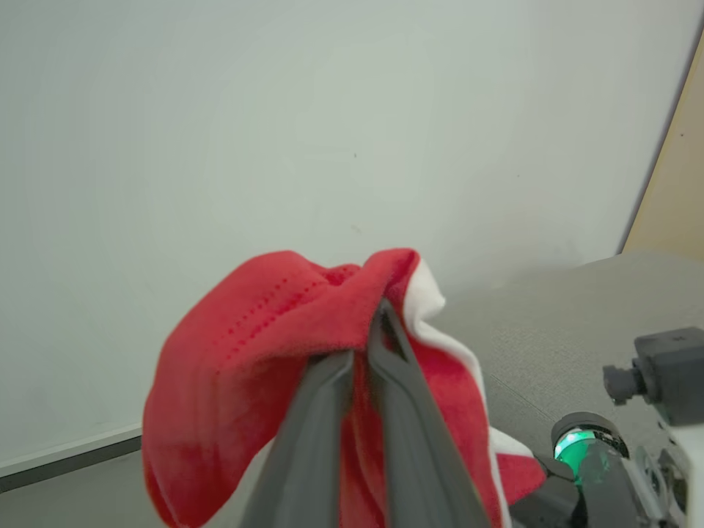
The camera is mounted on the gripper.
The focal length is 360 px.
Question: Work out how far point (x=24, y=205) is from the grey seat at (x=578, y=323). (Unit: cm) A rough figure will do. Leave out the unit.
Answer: 91

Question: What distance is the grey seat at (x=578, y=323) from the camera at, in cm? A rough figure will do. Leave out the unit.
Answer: 63

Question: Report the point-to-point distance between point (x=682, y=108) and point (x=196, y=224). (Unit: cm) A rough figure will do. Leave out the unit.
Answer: 172

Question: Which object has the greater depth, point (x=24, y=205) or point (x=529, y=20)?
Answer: point (x=529, y=20)

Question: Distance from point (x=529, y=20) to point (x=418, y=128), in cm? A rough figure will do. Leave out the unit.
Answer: 41

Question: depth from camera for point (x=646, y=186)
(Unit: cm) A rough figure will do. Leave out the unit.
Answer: 150

